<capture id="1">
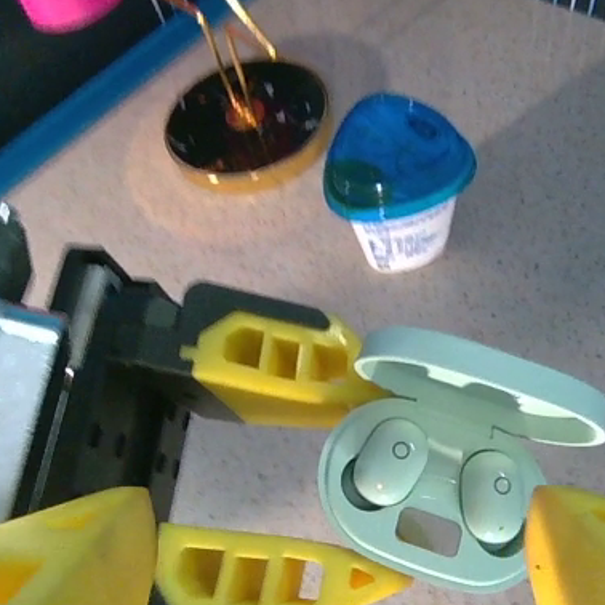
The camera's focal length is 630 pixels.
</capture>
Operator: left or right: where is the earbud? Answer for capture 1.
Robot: Right.
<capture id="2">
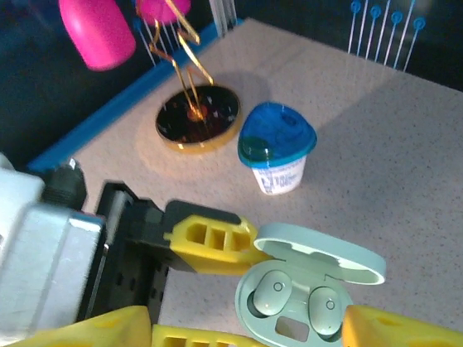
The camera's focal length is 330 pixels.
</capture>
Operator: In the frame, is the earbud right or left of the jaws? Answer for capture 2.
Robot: Right.
